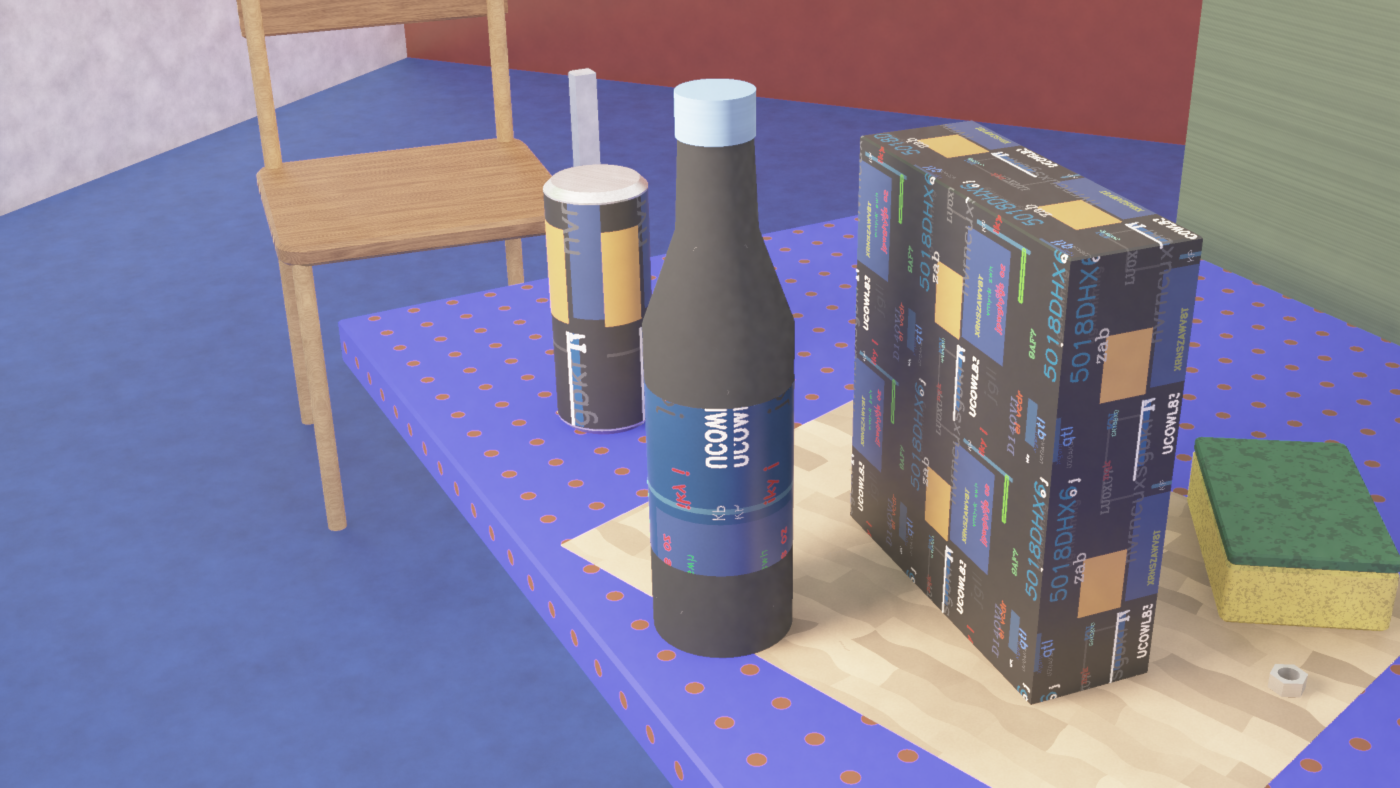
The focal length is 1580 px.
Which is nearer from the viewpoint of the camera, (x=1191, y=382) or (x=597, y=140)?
(x=1191, y=382)

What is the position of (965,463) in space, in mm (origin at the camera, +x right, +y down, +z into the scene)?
(107, 28, 635)

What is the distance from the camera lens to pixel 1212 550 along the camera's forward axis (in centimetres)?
69.1

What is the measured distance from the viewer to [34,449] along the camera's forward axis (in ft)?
8.760

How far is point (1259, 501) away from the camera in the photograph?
691 millimetres

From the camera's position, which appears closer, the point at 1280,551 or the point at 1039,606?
the point at 1039,606

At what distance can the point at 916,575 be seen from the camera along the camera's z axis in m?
0.697

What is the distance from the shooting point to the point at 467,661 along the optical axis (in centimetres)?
210.0

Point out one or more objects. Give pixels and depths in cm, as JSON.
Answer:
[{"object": "box", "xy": [1018, 397], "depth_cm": 58.7}, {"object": "can", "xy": [598, 294], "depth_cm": 79.7}]

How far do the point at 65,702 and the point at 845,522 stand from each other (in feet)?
5.241

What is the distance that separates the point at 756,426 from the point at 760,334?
0.037 m

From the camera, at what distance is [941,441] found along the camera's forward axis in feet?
2.138

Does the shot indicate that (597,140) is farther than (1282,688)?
Yes

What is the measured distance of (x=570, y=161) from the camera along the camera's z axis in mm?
4045

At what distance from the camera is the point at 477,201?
7.778 ft

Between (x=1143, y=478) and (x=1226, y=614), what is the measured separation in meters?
0.111

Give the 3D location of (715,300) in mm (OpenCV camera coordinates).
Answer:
(6, -35, 591)

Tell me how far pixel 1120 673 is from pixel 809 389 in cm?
29.4
